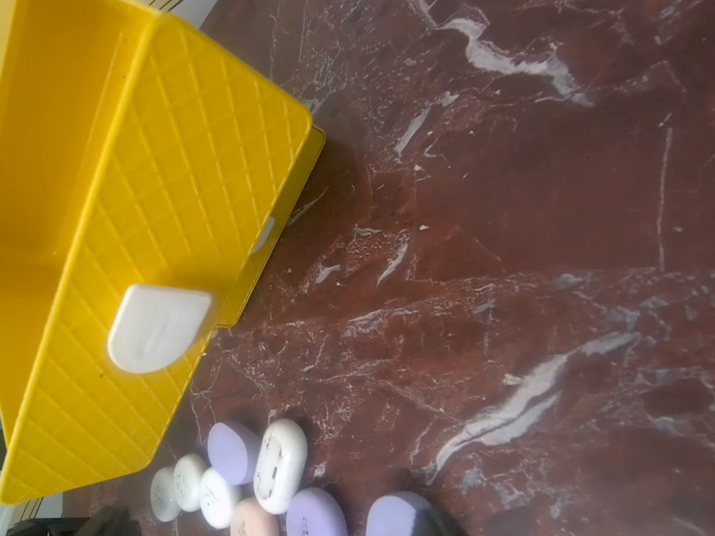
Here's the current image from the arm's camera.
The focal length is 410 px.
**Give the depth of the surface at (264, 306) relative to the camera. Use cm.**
36.7 cm

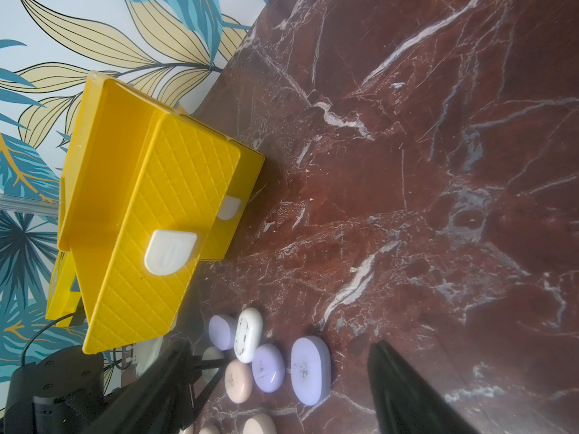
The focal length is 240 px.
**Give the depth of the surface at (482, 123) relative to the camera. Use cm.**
21.9 cm

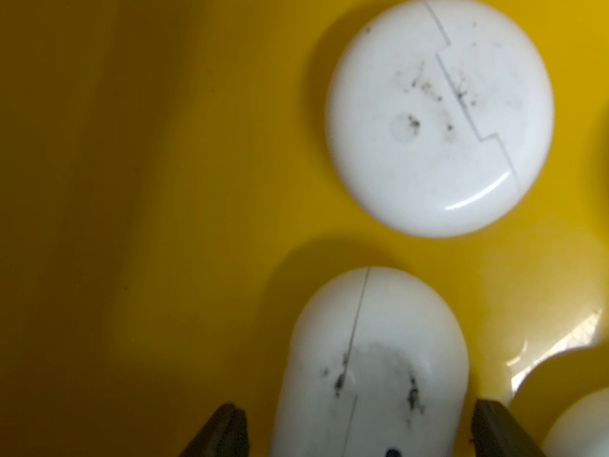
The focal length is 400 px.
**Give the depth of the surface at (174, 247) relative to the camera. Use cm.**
11.8 cm

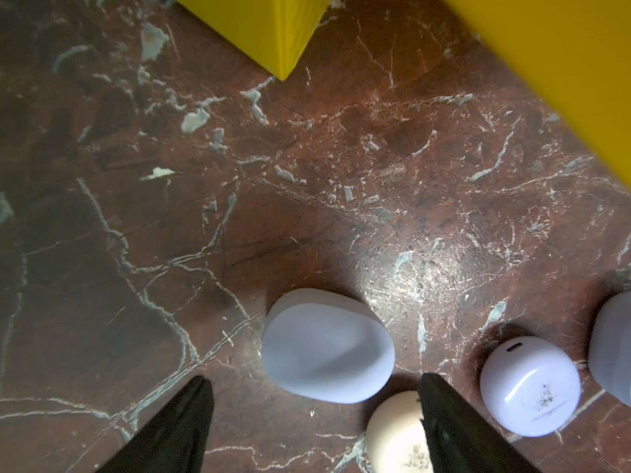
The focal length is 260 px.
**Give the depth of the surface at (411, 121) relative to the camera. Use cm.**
12.5 cm

